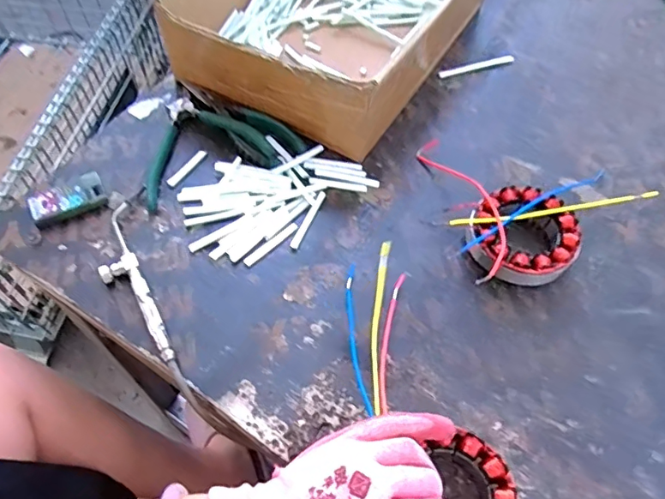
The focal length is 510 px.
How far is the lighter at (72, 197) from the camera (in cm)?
47.8
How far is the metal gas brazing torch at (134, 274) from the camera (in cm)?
43.1
